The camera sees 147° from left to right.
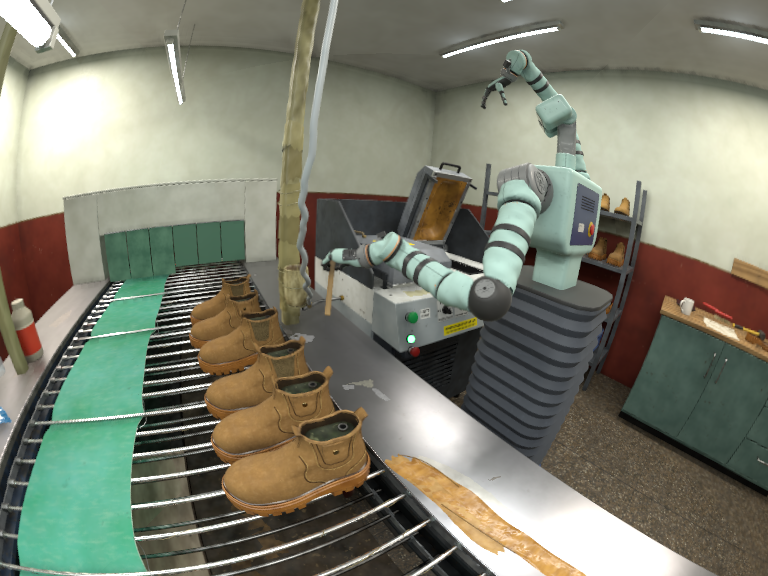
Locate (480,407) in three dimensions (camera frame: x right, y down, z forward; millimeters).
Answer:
(333, 413, 939)

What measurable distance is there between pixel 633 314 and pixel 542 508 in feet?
7.527

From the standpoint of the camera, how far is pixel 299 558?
0.525 m

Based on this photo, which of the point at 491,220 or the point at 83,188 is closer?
the point at 83,188

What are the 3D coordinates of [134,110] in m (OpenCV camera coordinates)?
(-2.209, -1.572, 1.645)

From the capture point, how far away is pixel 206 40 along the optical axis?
1679 millimetres

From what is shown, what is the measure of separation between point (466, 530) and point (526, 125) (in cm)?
315.6

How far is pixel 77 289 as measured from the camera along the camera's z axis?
1100 millimetres

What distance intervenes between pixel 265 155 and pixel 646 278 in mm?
3543

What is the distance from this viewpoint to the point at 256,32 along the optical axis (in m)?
1.736

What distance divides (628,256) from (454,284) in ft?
5.991

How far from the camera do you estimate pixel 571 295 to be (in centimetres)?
70.8

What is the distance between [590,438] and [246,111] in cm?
379.6

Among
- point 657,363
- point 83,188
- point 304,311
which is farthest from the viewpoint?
point 83,188

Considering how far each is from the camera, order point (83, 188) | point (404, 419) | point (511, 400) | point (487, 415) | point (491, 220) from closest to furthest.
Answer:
point (404, 419), point (511, 400), point (487, 415), point (83, 188), point (491, 220)

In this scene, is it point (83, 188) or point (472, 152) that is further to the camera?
point (472, 152)

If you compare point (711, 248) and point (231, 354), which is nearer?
point (231, 354)

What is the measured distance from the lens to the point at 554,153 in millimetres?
2262

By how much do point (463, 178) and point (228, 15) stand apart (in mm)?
2208

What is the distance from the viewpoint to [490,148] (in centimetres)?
285.1

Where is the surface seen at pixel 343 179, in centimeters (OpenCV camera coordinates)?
(-43.9, -117.6, 307.3)

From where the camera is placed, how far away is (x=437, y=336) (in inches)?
42.38

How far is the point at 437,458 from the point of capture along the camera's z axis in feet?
1.773
